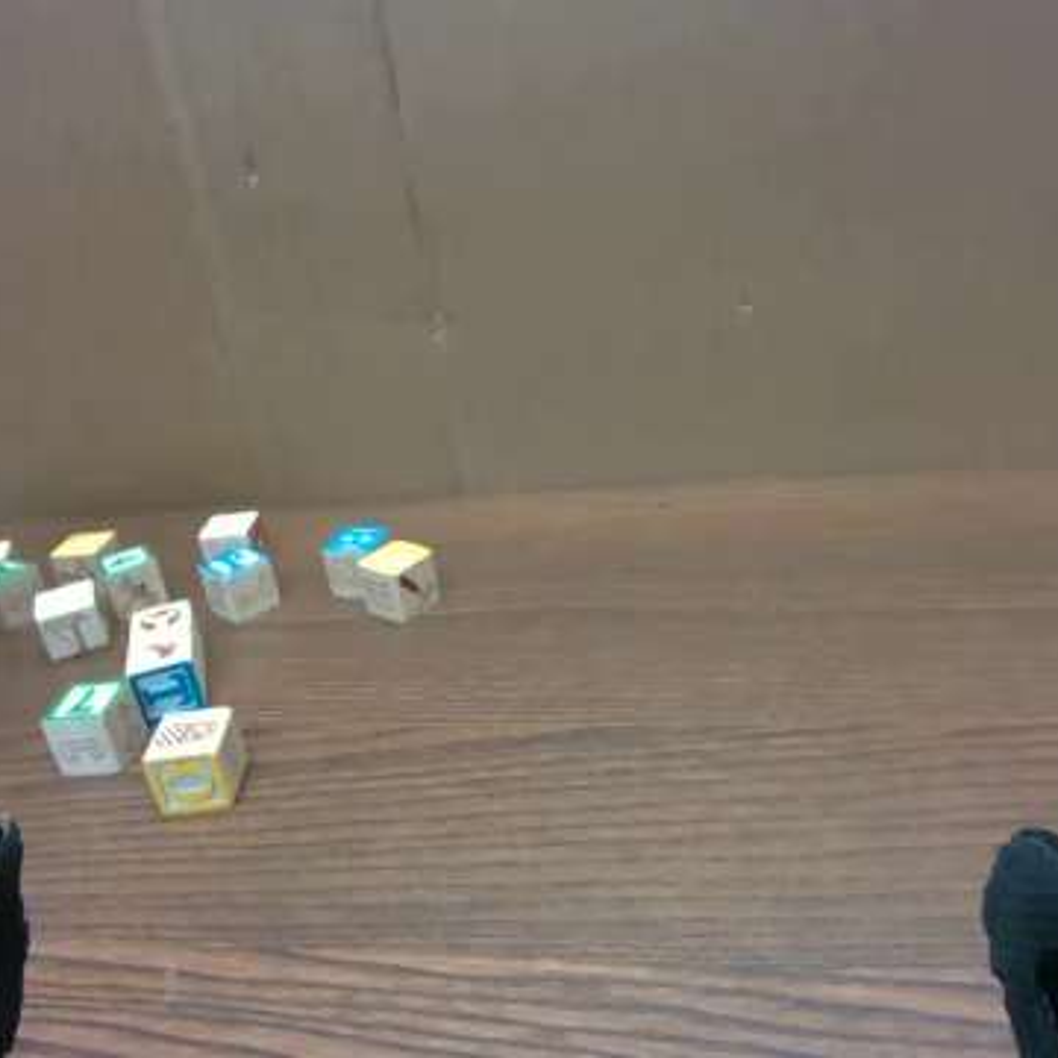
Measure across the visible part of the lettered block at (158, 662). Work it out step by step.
Physical span ≈ 3.5 cm
Edge pixels: (126, 672), (202, 650)
Span in the image = √((202 − 126)² + (672 − 650)²) = 79 px
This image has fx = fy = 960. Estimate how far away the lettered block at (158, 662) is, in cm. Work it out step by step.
Distance from the camera = focal length × physical span ÷ span in the image = 960 × 3.5 ÷ 79 = 42.5 cm
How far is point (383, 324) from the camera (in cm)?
61.3
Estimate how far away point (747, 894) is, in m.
0.32
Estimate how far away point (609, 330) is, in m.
0.59
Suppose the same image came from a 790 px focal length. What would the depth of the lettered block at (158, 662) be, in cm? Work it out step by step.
Distance from the camera = focal length × physical span ÷ span in the image = 790 × 3.5 ÷ 79 = 35.0 cm
